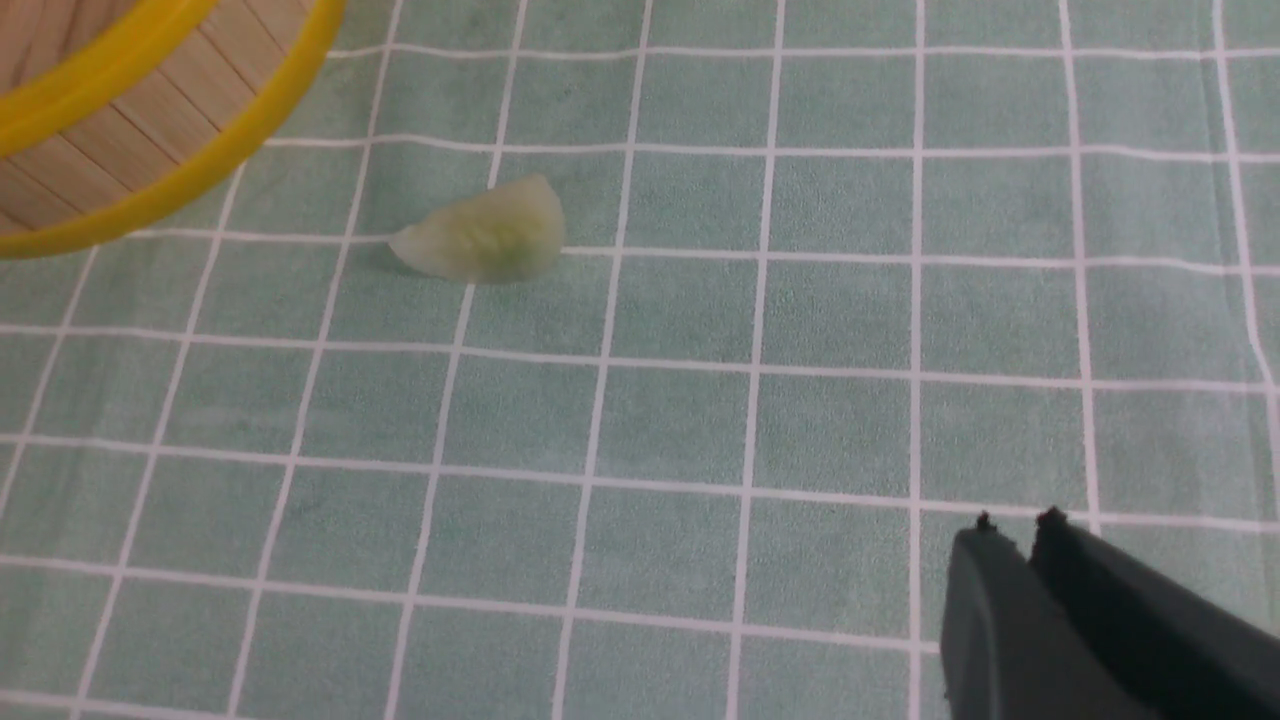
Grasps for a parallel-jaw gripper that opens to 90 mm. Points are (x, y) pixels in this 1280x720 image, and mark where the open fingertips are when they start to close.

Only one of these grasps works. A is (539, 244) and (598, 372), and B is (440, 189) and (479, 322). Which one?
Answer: B

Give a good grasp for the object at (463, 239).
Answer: [[478, 177], [519, 312]]

